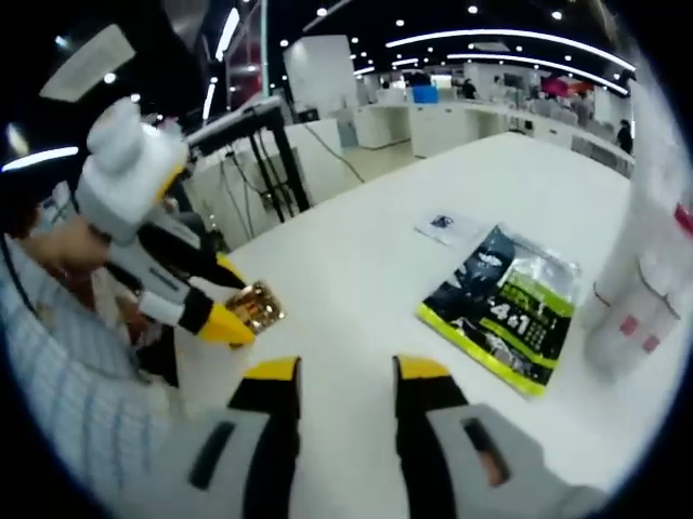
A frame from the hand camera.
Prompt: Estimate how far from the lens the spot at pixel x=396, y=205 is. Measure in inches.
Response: 11.4 in

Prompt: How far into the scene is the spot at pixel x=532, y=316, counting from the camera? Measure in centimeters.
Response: 13.0 cm

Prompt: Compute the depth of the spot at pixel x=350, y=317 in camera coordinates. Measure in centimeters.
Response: 17.8 cm

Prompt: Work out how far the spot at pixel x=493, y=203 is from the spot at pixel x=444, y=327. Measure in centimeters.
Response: 20.1 cm

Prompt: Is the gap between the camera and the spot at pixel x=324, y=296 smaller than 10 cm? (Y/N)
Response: N

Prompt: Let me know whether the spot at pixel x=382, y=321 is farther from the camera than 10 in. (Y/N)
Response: N

